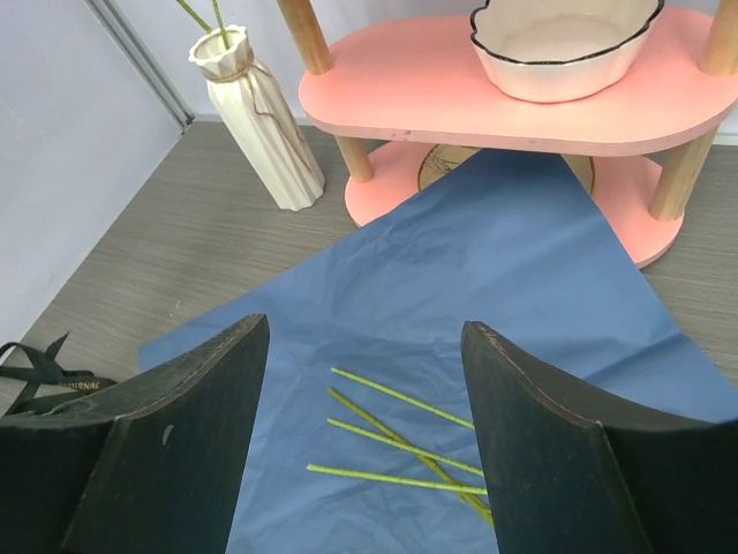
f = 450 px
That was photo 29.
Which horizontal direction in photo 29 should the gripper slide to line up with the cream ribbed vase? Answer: Left
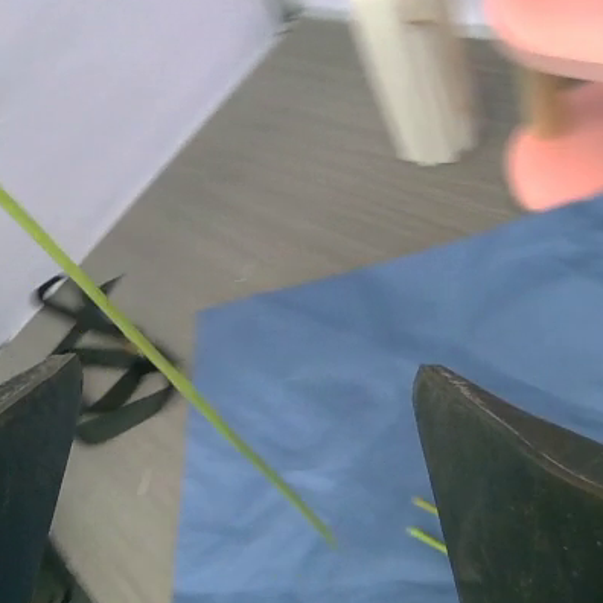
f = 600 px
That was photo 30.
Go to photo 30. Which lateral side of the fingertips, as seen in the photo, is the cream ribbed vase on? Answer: Right
